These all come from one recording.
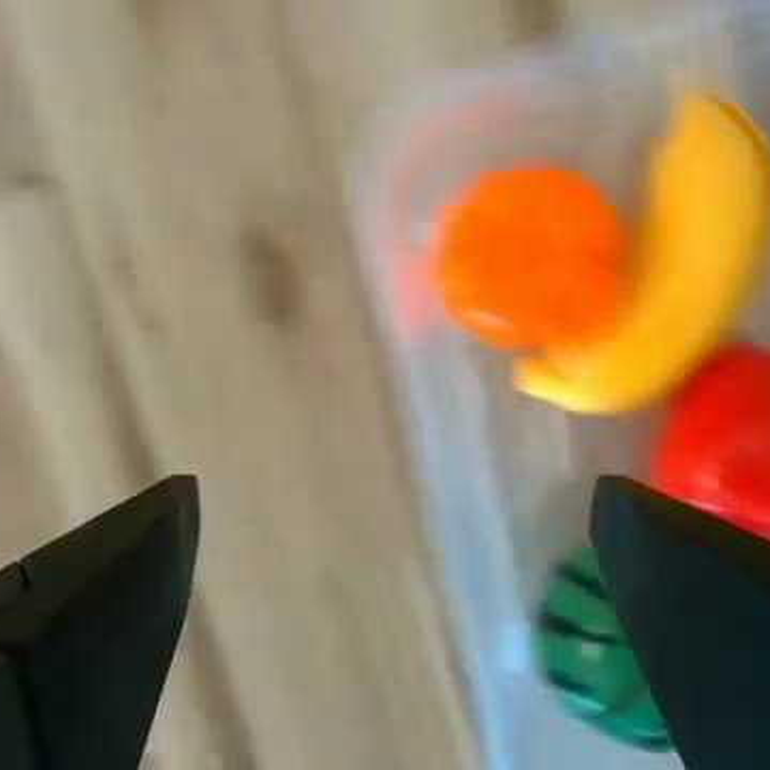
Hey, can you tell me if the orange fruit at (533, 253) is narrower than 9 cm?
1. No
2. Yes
2
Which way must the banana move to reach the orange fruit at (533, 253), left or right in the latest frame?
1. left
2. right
1
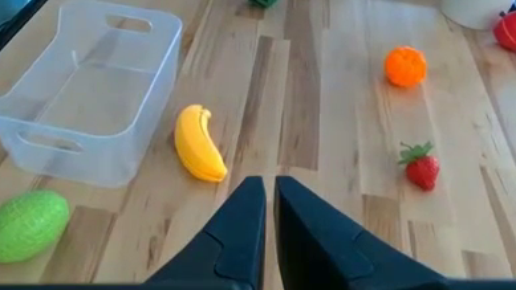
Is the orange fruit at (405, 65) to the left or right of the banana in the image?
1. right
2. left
1
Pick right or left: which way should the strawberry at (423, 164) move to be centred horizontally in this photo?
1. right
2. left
2
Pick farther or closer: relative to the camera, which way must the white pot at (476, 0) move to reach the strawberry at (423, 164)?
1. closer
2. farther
1
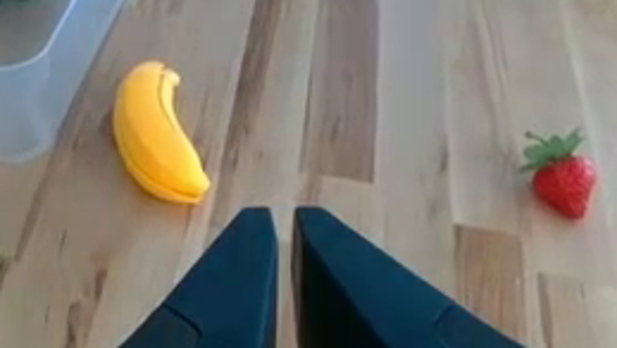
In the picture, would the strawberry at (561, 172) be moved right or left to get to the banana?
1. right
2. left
2
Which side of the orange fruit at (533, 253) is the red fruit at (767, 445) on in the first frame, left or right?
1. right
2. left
1
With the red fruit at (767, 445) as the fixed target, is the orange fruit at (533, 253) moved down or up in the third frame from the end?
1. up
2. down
2
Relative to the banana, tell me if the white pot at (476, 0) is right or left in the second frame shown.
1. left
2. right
2
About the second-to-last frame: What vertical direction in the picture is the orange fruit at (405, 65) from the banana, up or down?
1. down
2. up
2
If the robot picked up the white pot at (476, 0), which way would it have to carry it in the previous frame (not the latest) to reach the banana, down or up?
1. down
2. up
1
